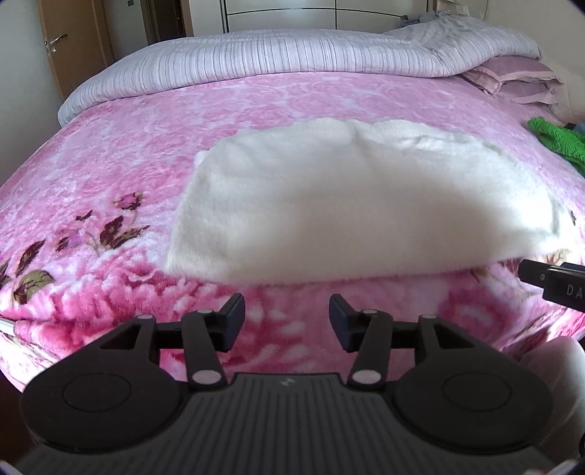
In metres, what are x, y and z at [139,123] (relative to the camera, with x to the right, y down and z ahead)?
(-0.355, -0.274, 0.555)

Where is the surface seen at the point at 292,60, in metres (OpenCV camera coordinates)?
(0.019, -0.530, 0.703)

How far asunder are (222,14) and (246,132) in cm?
184.1

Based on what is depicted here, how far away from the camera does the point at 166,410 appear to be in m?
0.047

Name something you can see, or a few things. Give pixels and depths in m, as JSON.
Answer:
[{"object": "pink floral blanket", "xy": [110, 175], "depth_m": 0.372}]

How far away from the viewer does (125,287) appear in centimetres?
21.5

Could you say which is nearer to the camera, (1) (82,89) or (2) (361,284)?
(2) (361,284)

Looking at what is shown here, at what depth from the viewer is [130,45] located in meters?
2.086

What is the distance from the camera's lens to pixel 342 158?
32.1cm

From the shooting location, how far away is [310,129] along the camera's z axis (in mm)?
389

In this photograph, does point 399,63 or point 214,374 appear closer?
point 214,374

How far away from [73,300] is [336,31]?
1.223 m

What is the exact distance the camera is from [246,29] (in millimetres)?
1606

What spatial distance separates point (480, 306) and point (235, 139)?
1.117 ft

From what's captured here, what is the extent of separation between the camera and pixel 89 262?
0.234m

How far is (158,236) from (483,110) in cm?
83.5

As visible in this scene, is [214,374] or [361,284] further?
[361,284]

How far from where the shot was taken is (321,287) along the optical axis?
214 mm
